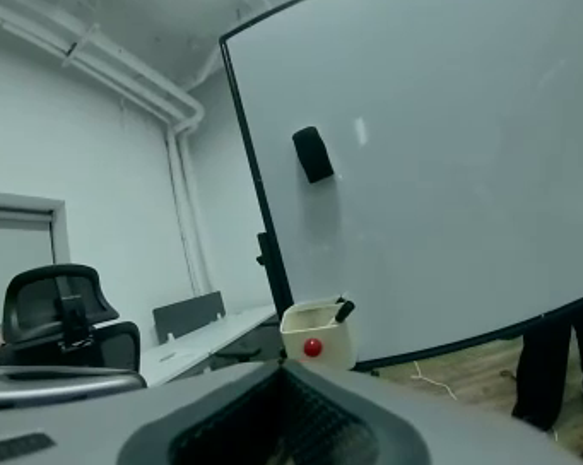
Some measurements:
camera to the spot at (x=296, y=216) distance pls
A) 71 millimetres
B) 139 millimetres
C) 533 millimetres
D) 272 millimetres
C)
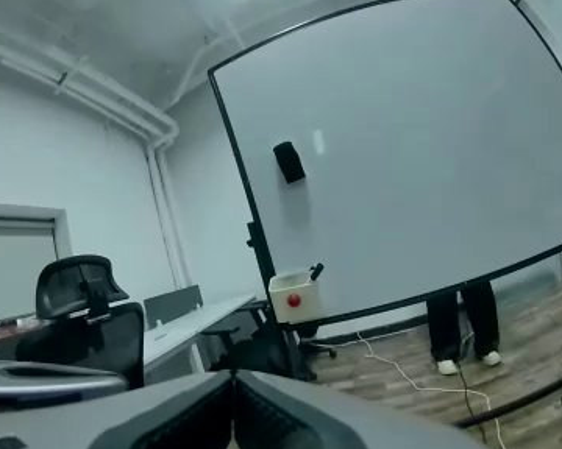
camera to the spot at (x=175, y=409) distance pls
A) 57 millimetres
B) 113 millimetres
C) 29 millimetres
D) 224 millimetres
A)
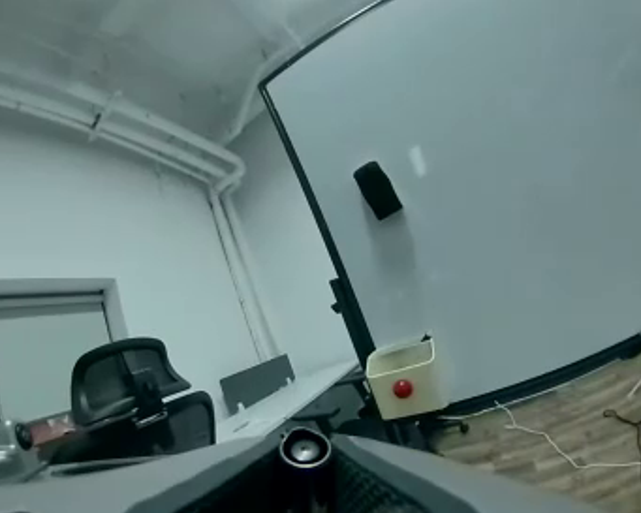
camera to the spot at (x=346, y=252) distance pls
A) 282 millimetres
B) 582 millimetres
B)
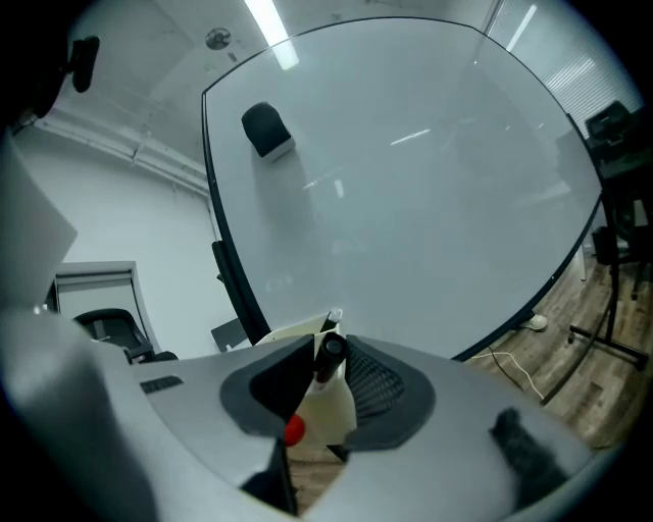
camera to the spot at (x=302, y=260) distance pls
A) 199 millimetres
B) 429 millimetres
A)
